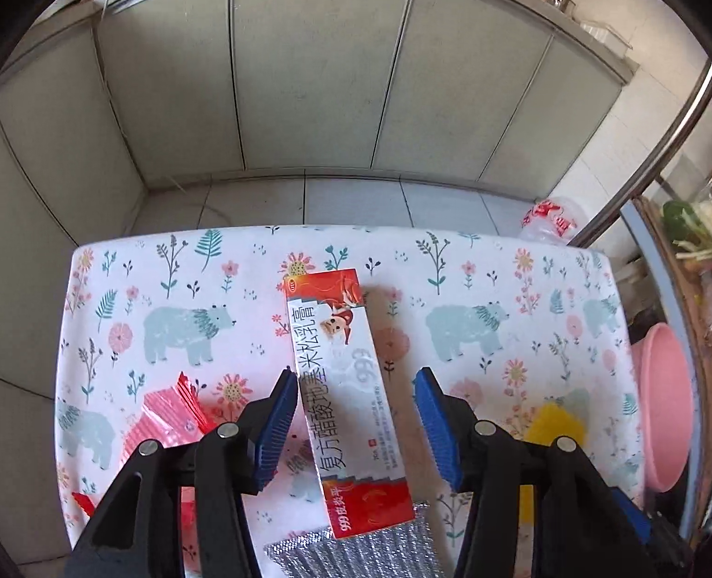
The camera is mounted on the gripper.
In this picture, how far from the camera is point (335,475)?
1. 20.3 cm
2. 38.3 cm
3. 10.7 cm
3. 10.7 cm
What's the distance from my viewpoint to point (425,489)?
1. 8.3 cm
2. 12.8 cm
2. 12.8 cm
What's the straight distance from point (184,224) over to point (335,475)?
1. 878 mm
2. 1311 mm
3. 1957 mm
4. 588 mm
1. 878 mm
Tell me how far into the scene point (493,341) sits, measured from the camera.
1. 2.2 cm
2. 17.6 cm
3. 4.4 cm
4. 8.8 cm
2. 17.6 cm
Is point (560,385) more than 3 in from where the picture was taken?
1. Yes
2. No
1. Yes
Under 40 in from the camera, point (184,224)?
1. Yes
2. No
1. Yes
